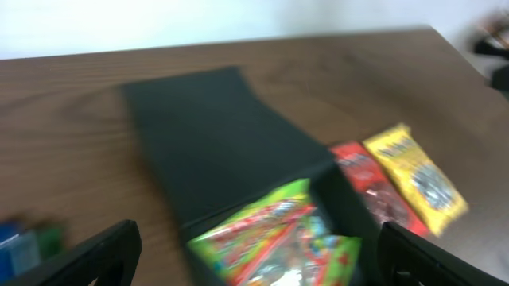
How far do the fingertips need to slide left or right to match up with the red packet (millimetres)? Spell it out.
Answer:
One hundred ninety-one millimetres to the right
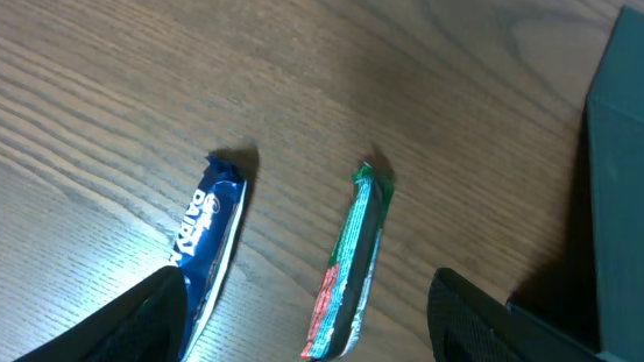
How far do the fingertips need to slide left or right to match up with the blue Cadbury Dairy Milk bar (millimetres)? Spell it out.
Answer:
Sixty-three millimetres to the left
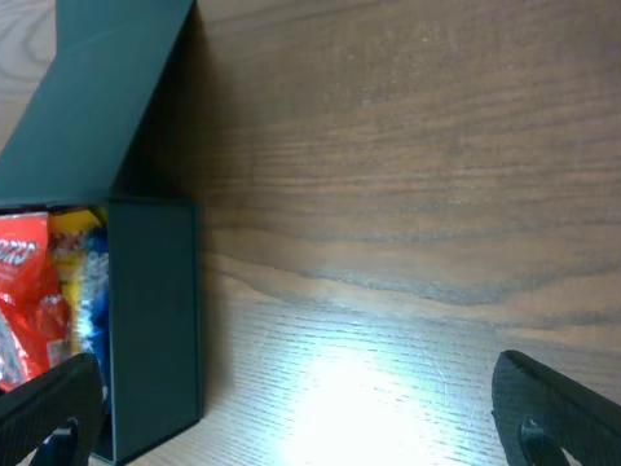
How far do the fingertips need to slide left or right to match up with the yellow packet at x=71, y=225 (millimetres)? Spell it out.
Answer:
One hundred eighty-two millimetres to the left
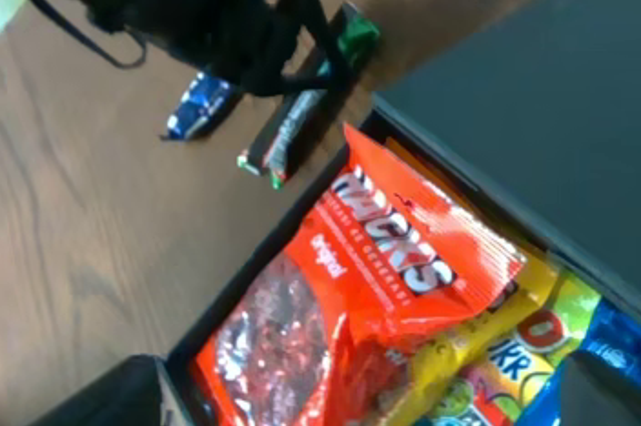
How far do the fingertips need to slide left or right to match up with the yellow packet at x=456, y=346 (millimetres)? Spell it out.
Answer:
Forty-six millimetres to the right
